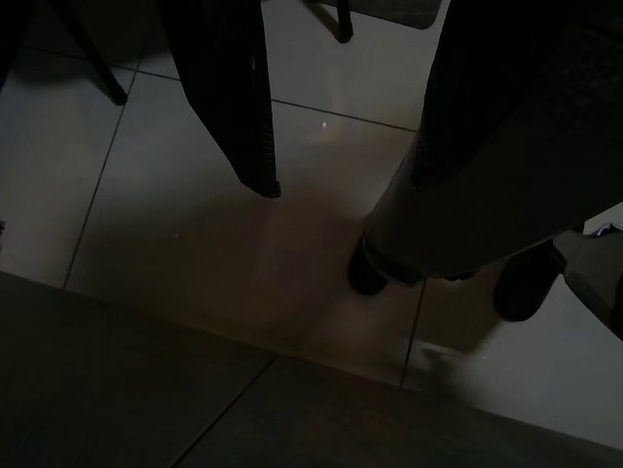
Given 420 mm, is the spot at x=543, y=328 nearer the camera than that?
No.
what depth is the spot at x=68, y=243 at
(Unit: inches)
I'd estimate 24.4 in.
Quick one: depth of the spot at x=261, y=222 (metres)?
Close to 0.599 m.
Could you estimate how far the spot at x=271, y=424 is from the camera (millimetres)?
The camera is 280 mm from the spot at x=271, y=424.
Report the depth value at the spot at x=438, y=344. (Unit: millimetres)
The depth is 564 mm.
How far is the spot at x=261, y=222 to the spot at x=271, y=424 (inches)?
That's roughly 14.2 in.
